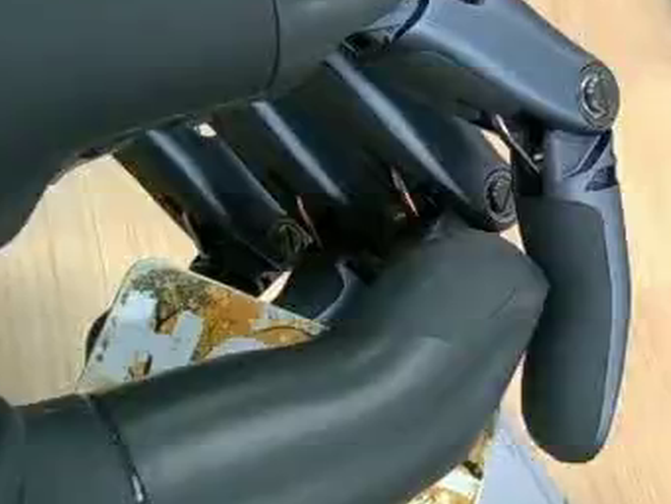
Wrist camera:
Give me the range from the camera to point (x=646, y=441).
27.0cm
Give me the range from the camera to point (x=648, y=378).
28.2cm
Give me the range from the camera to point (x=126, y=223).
24.8cm
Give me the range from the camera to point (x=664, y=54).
35.6cm
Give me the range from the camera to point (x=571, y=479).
25.6cm
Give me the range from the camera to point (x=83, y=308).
23.8cm
